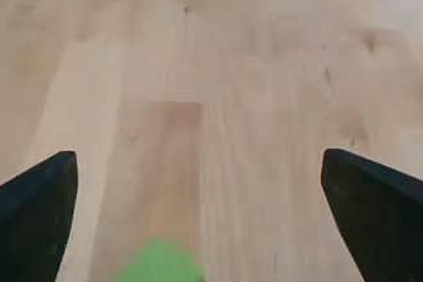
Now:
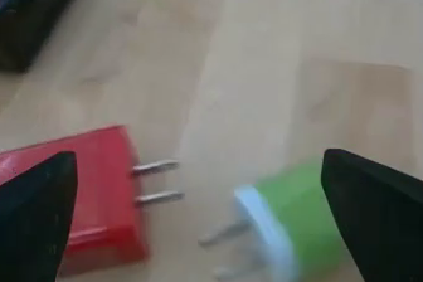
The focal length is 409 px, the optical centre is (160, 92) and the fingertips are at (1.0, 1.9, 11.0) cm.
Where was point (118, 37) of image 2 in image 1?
out of view
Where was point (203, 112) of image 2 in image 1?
[39, 152]
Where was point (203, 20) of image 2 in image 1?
[45, 72]
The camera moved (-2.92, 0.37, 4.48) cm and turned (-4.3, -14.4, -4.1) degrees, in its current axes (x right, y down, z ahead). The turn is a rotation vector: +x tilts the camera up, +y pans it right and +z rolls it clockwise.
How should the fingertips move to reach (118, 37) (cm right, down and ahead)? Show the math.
Same point in image 1: out of view, so can't triangulate
Depth ≈ 22.9 cm
Right of the camera = (x − centre x) × depth ÷ focal length = (118 − 160) × 22.9 ÷ 409 = -2.4 cm
Down from the camera = (y − centre y) × depth ÷ focal length = (37 − 92) × 22.9 ÷ 409 = -3.1 cm
From the fingertips = (right, down, depth) − fingertips = (-2.4, -3.1, 22.9) − (1.0, 1.9, 11.0) = (-3.4, -5.0, 11.9) cm
Between the fingers? no
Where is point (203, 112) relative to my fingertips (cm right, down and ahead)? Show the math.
Same point in image 1: (39, 152)
Lens distortion: small
With the camera's turn undone = (39, 152) rotated by (4.3, 14.4, 4.1) degrees = (143, 114)
Shift in x = 143 − 203 = -60 px
Pixels from centre = 143 − 160 = -17 px
Depth = (focal length × move right − pixels from centre × move ahead) ÷ shift = (409 × (-2.92) − (-17) × 4.48) ÷ (-60) = (-1194.28 − (-76.16)) ÷ (-60) = -1118.12 ÷ (-60) = 18.6 cm
Right of the camera = (x − centre x) × depth ÷ focal length = (203 − 160) × 18.6 ÷ 409 = 2.0 cm
Down from the camera = (y − centre y) × depth ÷ focal length = (112 − 92) × 18.6 ÷ 409 = 0.9 cm
From the fingertips = (right, down, depth) − fingertips = (2.0, 0.9, 18.6) − (1.0, 1.9, 11.0) = (1.0, -1.0, 7.6) cm
Between the fingers? no
